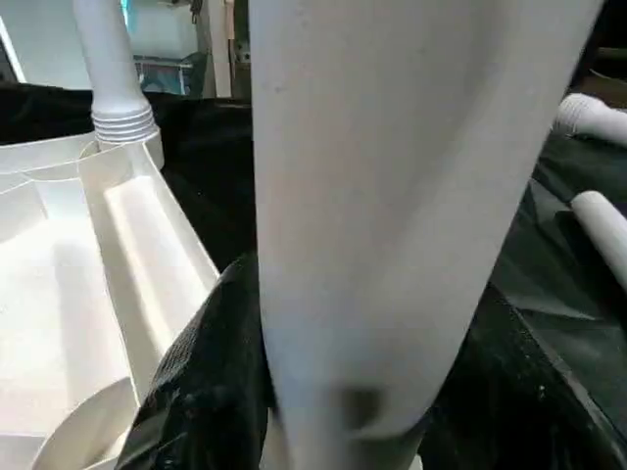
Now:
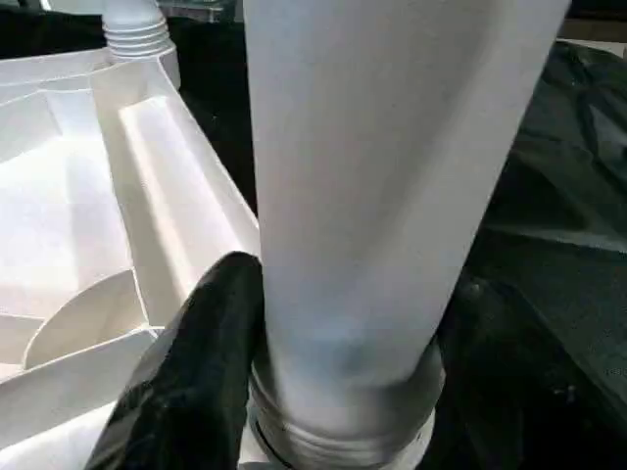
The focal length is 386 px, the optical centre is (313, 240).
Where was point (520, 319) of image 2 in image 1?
on the gripper
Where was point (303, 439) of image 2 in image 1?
out of view
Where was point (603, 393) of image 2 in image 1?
on the gripper
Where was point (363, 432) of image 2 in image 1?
out of view
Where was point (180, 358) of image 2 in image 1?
on the gripper
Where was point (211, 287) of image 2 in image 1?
on the gripper
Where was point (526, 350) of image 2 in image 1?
on the gripper
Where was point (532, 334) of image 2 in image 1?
on the gripper
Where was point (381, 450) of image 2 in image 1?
out of view
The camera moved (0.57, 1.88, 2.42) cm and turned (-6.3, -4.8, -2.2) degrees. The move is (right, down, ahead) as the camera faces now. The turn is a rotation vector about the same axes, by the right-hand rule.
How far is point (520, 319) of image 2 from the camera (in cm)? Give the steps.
Same point in image 1: it moves with the camera, so can't triangulate
Depth by eye ≈ 6.7 cm
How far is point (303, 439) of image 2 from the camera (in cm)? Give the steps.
Same point in image 1: out of view, so can't triangulate
Depth by eye ≈ 8.0 cm
